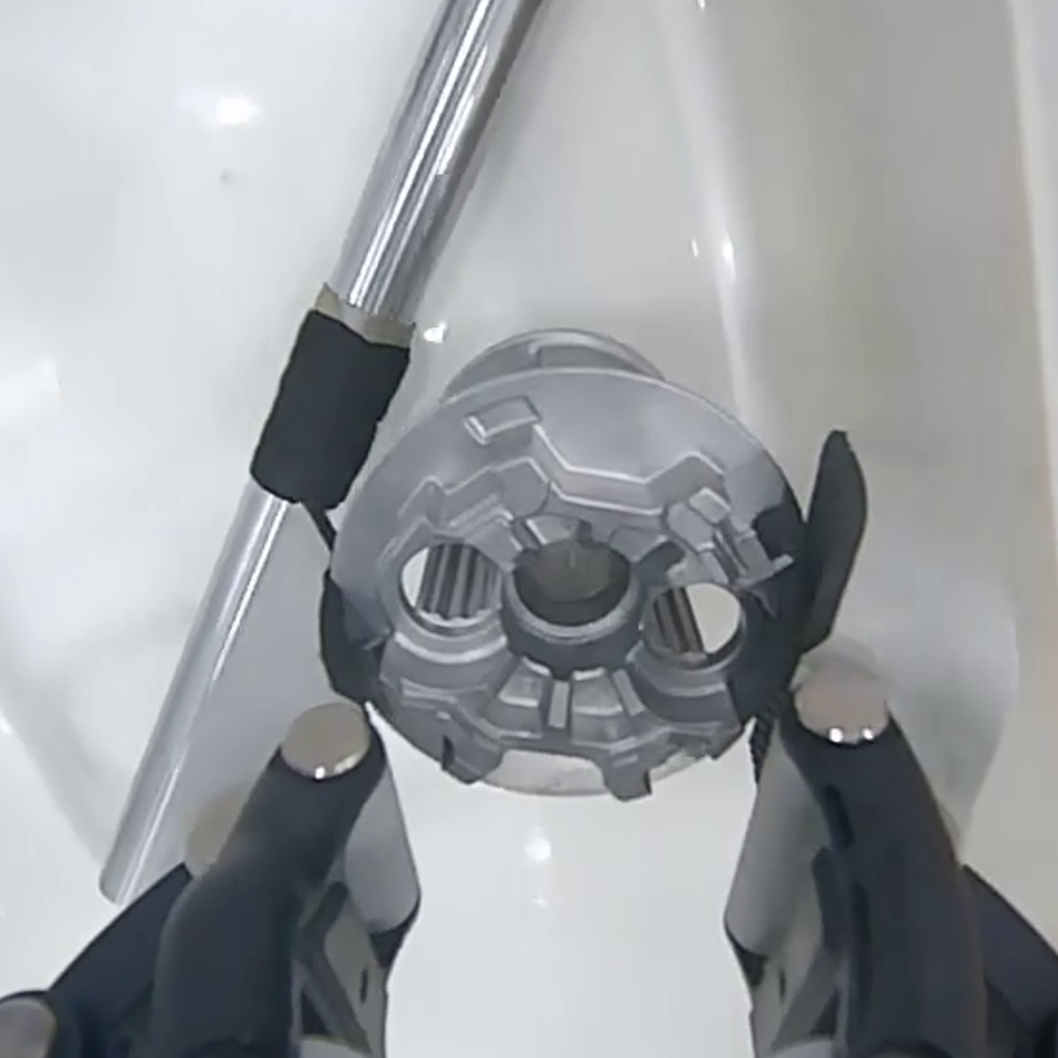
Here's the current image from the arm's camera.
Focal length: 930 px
> Tell me the distance between the ribbed cylindrical hub at (x=543, y=529) and the long steel rod at (x=457, y=87). A rough figure will do.
approximately 0.09 metres
> The ribbed cylindrical hub at (x=543, y=529): how wide? A rough figure will do.
approximately 0.05 metres
> What's the range from the camera to the long steel rod at (x=457, y=87)? A rough figure will do.
approximately 0.15 metres
> Find the depth of the ribbed cylindrical hub at (x=543, y=529). A rough figure will do.
approximately 0.11 metres
